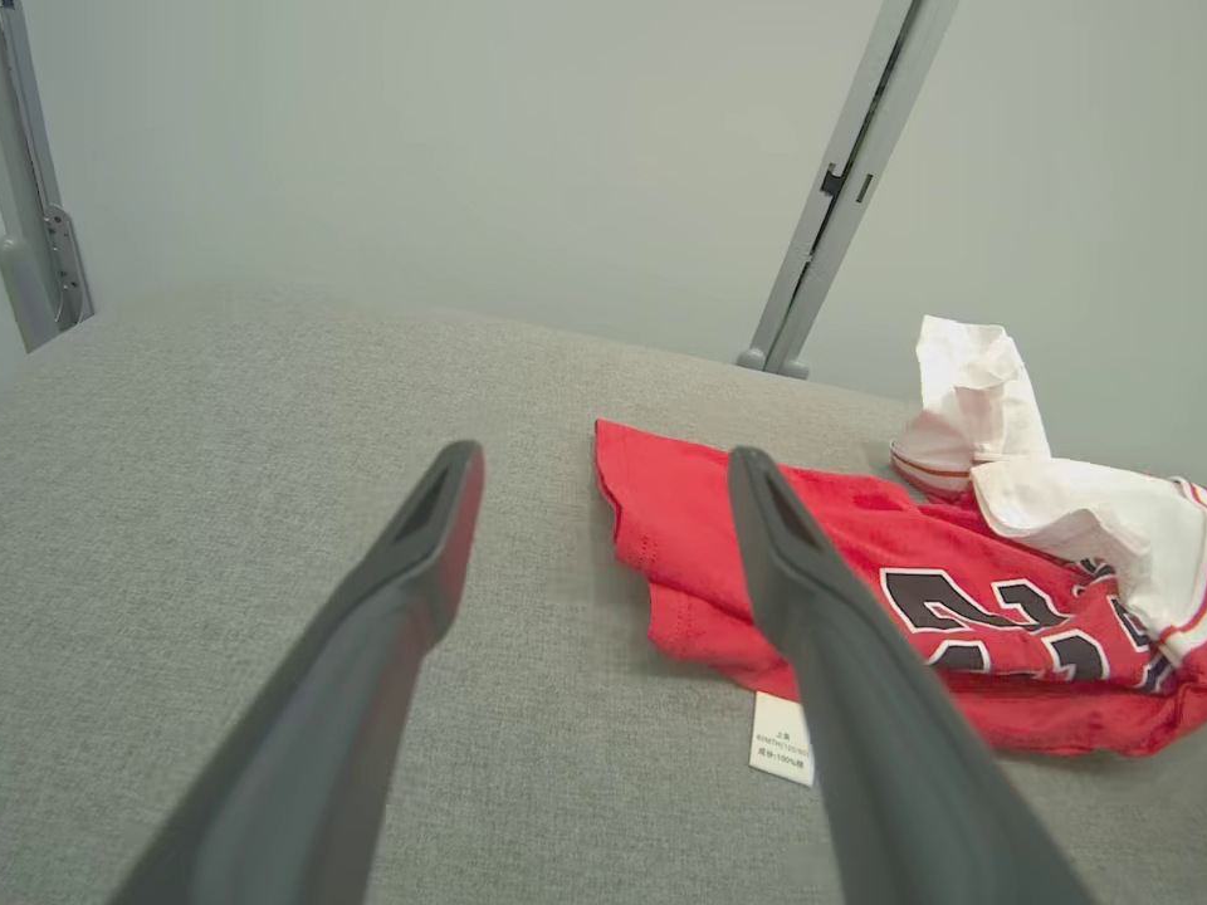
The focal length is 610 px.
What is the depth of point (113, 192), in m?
0.791
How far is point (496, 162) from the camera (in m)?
0.759
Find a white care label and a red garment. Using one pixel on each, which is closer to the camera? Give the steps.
White care label: at (780, 739), depth ≈ 24.3 cm
Red garment: at (1036, 620), depth ≈ 28.5 cm
Depths: 24.3 < 28.5
Closer to the camera: white care label
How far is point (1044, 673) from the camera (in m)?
0.259
